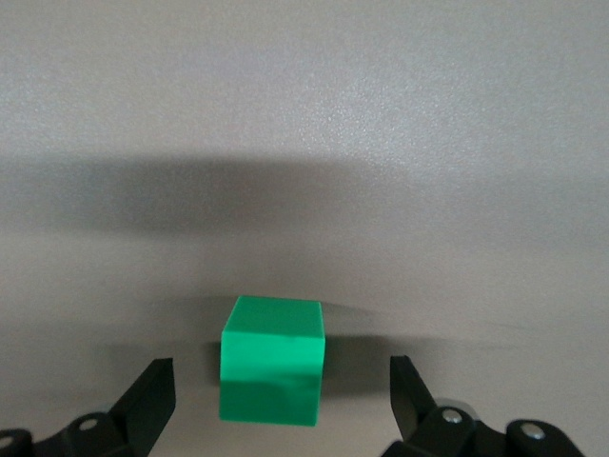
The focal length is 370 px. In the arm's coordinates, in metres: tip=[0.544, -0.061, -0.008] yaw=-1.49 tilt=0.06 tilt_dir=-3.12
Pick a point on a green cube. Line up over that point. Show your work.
Green cube: at (270, 374)
Where the gripper would land: (282, 364)
Error right in the image ≈ -0.002 m
Error up in the image ≈ 0.018 m (measured in the arm's xy plane; from this camera angle, the point appears below the landing spot)
Image right, in the arm's axes = (cos(yaw), sin(yaw)) = (cos(-1.49), sin(-1.49)) = (0.081, -0.997)
Image up, in the arm's axes = (-sin(yaw), cos(yaw)) = (0.997, 0.081)
Move = error right × image right + error up × image up = -0.002 × (0.081, -0.997) + 0.018 × (0.997, 0.081) = (0.018, 0.003) m
New position = tip + move = (0.544, -0.061) + (0.018, 0.003) = (0.562, -0.058) m
Length of the move = √(0.018² + 0.003²) = 0.018 m
Lined up to begin with (within 0.02 m)? 0.018 < 0.02, so yes
